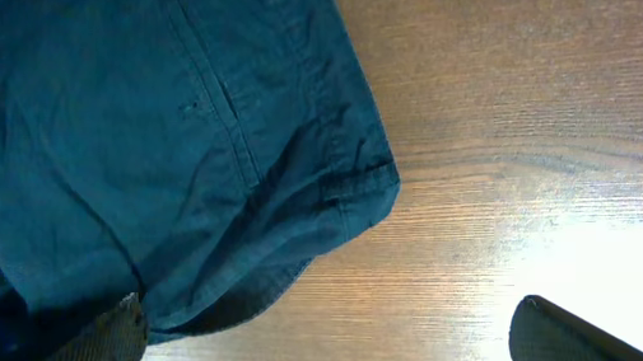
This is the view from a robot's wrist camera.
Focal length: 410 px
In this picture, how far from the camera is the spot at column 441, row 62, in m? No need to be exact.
0.26 meters

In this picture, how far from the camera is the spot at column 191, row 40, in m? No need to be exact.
0.28 meters

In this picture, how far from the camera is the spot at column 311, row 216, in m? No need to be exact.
0.27 meters

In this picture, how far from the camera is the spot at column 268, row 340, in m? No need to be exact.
0.34 meters

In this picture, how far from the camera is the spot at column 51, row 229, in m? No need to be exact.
0.33 meters

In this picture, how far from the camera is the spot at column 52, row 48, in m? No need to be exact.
0.30 meters

